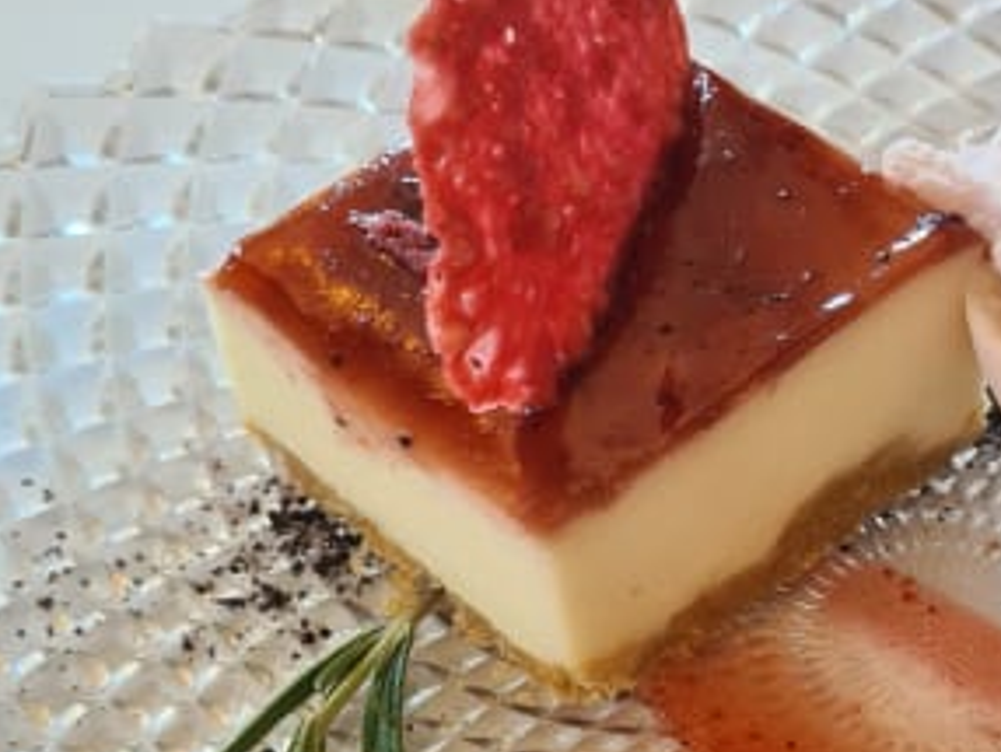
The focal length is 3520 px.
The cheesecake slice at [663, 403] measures 2.3 inches across.
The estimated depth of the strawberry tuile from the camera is 13.4 inches.
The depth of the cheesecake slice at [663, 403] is 13.6 inches.
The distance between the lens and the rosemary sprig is 13.1 inches.
